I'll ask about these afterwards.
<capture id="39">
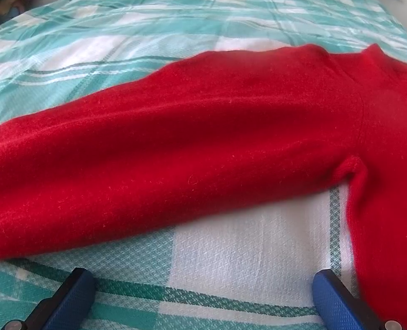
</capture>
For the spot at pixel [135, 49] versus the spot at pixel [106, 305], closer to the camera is the spot at pixel [106, 305].
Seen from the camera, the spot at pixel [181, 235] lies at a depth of 97 mm.
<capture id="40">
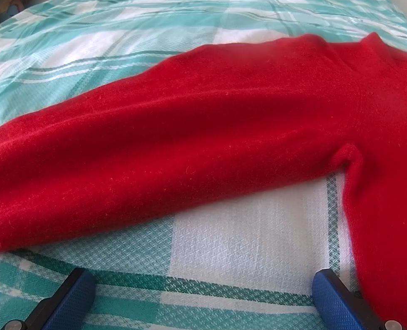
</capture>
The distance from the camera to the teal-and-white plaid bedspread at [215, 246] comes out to 95 mm.
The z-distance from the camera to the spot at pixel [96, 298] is 80 mm.
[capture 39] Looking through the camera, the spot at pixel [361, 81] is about 192 mm away.
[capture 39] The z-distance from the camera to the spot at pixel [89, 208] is 95 mm.
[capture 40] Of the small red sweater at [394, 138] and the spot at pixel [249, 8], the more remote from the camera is the spot at pixel [249, 8].
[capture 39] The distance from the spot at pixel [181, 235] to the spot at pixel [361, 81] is 206 mm.
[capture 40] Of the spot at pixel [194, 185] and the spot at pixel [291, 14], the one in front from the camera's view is the spot at pixel [194, 185].
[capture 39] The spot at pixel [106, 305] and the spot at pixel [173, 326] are 25 mm apart.
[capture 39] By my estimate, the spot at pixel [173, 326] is 70 mm from the camera.
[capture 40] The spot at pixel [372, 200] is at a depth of 105 mm.
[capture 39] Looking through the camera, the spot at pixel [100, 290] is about 80 mm away.
